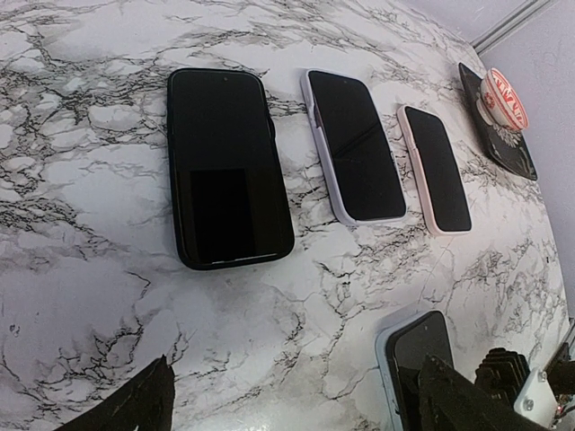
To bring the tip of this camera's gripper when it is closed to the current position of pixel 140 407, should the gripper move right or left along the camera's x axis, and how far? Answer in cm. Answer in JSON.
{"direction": "left", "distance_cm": 4.6}

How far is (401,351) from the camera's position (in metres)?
0.201

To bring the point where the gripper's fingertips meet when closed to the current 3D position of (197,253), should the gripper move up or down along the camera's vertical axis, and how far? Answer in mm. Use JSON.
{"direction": "up", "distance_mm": 34}

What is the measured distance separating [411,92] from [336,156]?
19.5 centimetres

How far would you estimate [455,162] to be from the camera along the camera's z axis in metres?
0.314

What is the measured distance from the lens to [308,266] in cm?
21.1

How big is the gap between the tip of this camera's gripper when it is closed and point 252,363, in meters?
0.093

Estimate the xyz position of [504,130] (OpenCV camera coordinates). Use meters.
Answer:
(0.393, -0.169, 0.453)

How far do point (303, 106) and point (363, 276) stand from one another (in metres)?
0.153

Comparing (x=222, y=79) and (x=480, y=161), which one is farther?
(x=480, y=161)

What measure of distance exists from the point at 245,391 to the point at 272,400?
0.065 ft

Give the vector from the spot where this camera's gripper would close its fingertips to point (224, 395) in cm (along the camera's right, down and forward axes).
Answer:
(-4.3, 5.3, 6.8)

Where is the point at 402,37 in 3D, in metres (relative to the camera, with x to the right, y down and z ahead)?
(0.173, -0.291, 0.397)

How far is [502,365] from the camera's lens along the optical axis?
5.23 inches

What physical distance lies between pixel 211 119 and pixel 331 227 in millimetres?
118

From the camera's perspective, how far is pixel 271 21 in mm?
275

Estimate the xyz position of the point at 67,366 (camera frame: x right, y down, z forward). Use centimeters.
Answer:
(-12.9, 8.3, 12.6)

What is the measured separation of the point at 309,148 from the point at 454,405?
0.210m

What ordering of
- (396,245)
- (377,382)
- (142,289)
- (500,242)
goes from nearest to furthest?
(142,289) < (377,382) < (396,245) < (500,242)

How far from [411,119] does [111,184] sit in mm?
292

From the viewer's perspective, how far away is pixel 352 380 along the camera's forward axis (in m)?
0.199

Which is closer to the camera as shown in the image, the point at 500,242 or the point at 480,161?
the point at 500,242

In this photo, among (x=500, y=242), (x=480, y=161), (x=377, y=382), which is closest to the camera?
(x=377, y=382)

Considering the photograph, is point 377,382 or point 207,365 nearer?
point 207,365

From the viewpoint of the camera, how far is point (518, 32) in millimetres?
519

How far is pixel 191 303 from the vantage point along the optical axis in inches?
6.71

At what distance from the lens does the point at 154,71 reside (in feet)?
0.662
